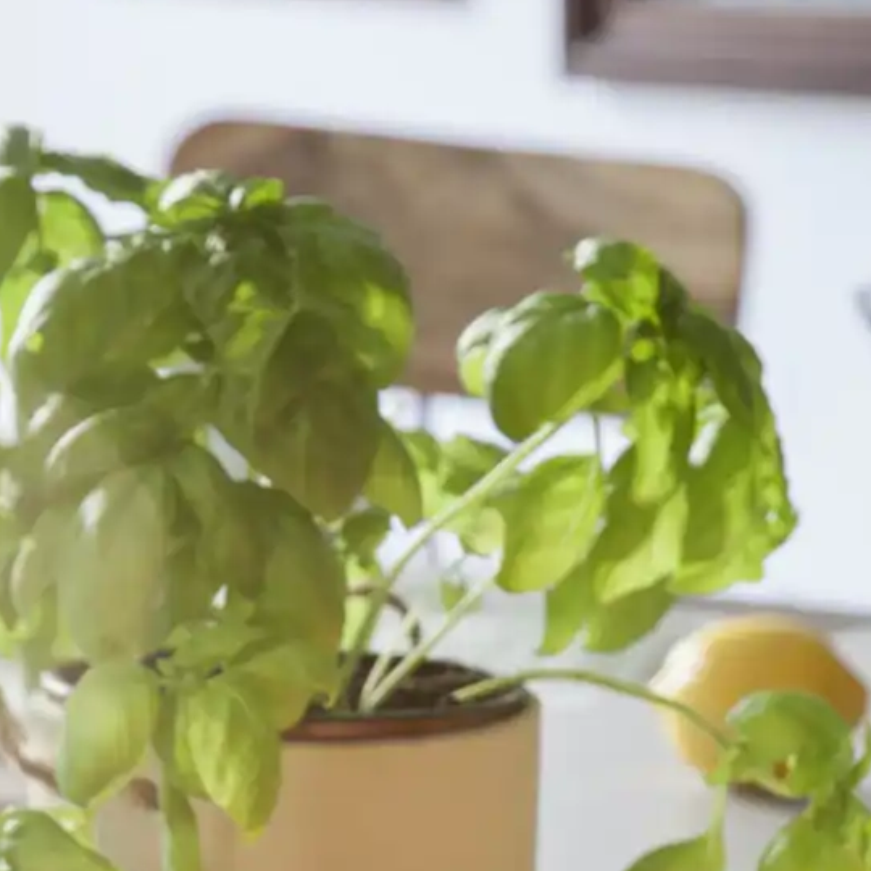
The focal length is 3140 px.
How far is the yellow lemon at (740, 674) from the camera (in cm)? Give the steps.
Edges: (673, 742), (860, 678)
True span ~ 9.9 cm
Span in the image = sqrt((860 - 673)**2 + (742 - 678)**2) = 198 px
Depth = focal length * true span / span in the image = 3140 * 9.9 / 198 = 157.0 cm
